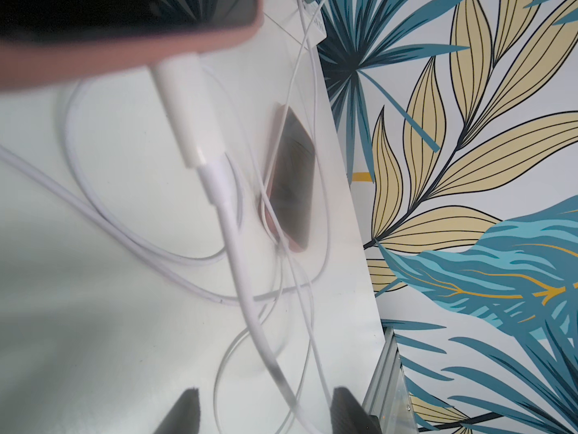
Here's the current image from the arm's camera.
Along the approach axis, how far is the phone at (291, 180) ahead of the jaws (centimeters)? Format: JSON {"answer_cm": 24}
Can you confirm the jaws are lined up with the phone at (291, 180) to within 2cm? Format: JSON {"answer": false}
